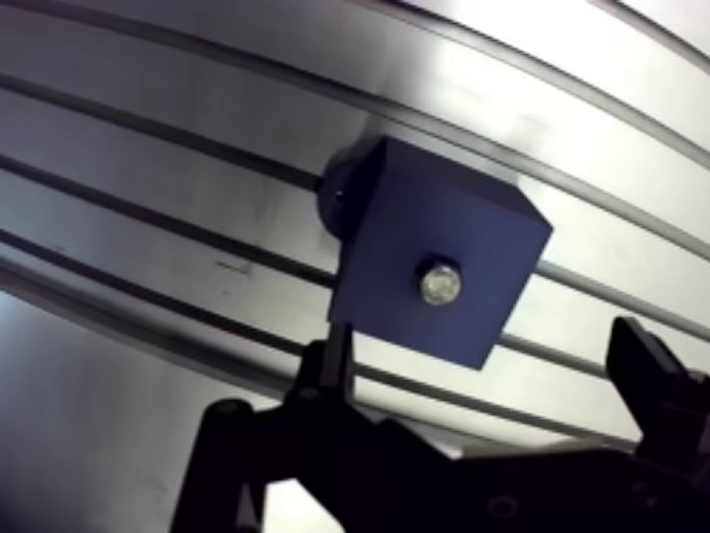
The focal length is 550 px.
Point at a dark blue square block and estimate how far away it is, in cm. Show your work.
Pixel: (440, 211)
Edges: (355, 226), (519, 292)
Span in pixels = sqrt((519 - 355)**2 + (292 - 226)**2) = 177 px
Real span ~ 7.5 cm
Distance = focal length * real span / span in pixels = 550 * 7.5 / 177 = 23.3 cm
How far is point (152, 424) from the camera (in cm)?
33.2
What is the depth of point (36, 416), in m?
0.334
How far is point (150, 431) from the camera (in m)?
0.335
